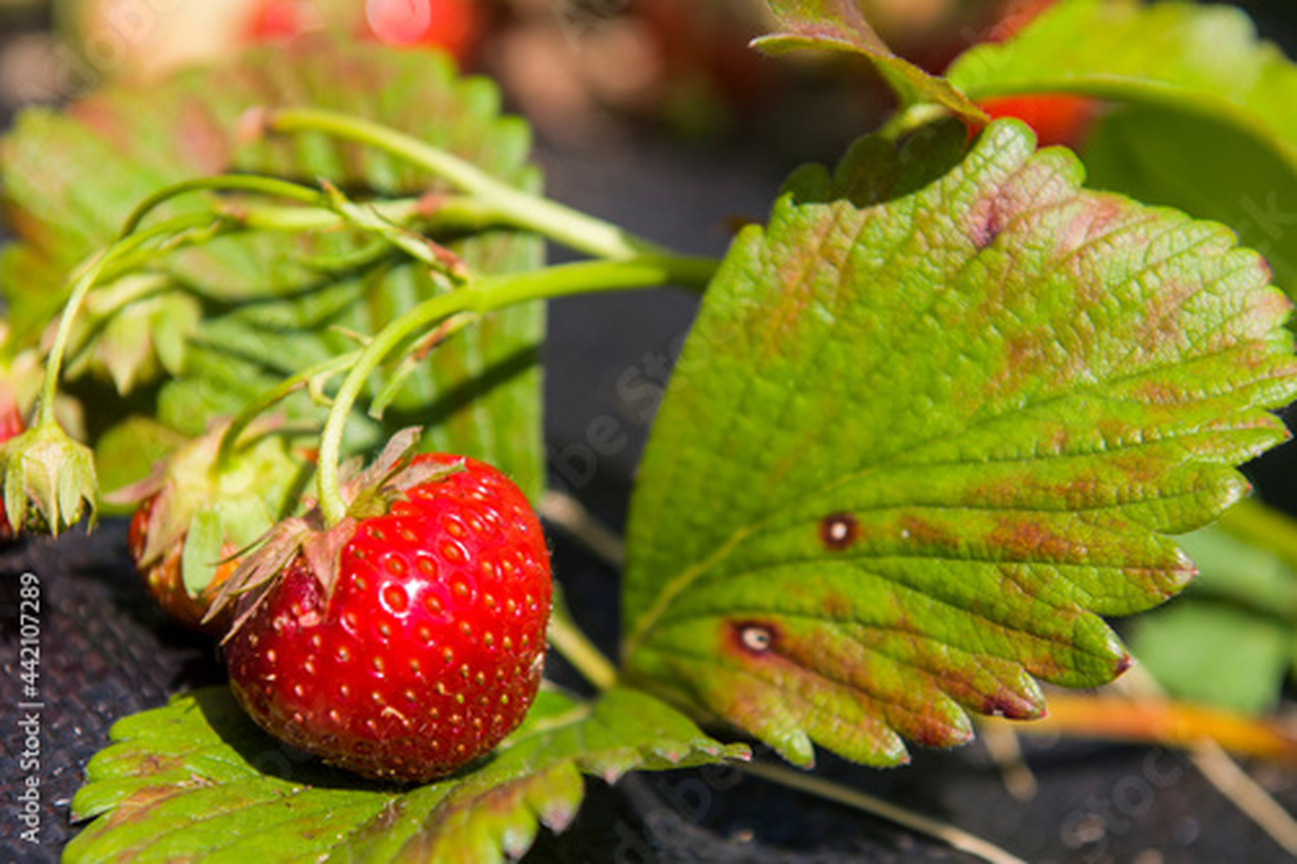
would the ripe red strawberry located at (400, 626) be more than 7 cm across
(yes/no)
no

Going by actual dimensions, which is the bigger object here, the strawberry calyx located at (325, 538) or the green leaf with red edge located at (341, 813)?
green leaf with red edge

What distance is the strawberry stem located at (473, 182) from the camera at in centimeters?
22.5

